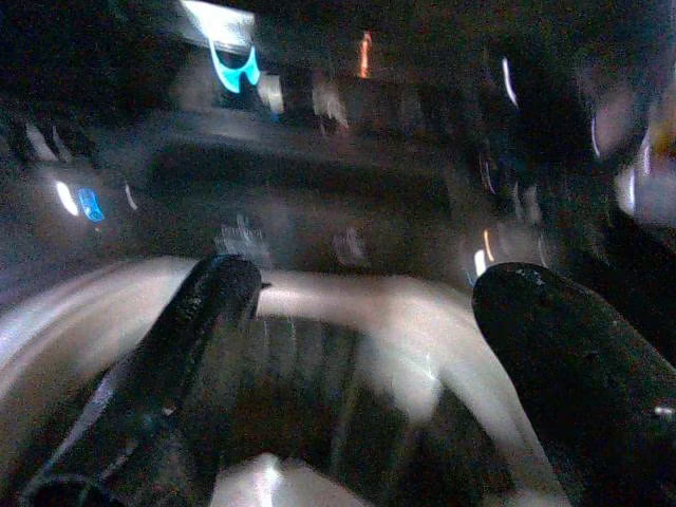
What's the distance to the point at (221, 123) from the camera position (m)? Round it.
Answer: It's 0.29 m away.
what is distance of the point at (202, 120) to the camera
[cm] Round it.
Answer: That's 29 cm.
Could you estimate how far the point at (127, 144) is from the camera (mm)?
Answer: Somewhere near 298 mm.
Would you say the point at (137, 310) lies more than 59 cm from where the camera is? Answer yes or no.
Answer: No
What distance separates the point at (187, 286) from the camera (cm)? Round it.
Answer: Maybe 8 cm.
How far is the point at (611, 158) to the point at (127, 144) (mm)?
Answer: Straight line: 337 mm.
